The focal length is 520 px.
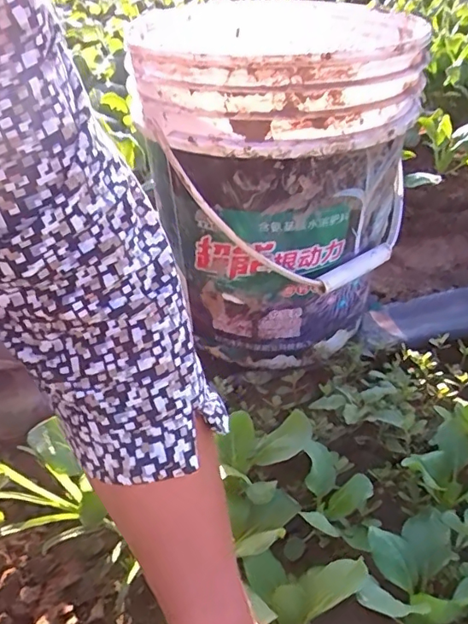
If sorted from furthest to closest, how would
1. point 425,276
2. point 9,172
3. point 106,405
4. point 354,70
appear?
point 425,276
point 354,70
point 106,405
point 9,172

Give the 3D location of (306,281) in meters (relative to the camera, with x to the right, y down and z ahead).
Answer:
(0.076, -0.032, 0.538)

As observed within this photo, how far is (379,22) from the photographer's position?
587 mm

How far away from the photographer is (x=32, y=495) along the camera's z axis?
17.99 inches

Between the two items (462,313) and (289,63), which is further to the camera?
(462,313)

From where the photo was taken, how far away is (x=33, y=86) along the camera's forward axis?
220 millimetres

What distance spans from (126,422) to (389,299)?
0.567 metres

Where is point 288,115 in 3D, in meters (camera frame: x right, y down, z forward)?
(0.047, -0.169, 0.442)

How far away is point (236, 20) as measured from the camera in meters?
0.627

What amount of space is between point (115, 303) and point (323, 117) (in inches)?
11.07

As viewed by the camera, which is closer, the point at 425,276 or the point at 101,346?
the point at 101,346

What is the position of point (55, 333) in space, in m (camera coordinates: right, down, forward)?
(-0.096, 0.011, 0.277)

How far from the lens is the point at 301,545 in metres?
0.472

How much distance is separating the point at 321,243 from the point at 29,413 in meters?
0.392

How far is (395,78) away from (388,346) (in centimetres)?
32.8

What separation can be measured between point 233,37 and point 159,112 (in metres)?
0.241

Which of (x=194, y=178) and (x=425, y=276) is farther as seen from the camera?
(x=425, y=276)

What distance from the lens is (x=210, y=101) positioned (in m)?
0.445

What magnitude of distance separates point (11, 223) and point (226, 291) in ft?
1.166

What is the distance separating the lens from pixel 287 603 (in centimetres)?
38.4

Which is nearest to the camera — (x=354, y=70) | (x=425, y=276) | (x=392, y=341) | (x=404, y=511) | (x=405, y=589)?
(x=405, y=589)

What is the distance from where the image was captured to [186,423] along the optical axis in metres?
0.285

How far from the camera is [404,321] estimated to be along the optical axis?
71.4 cm
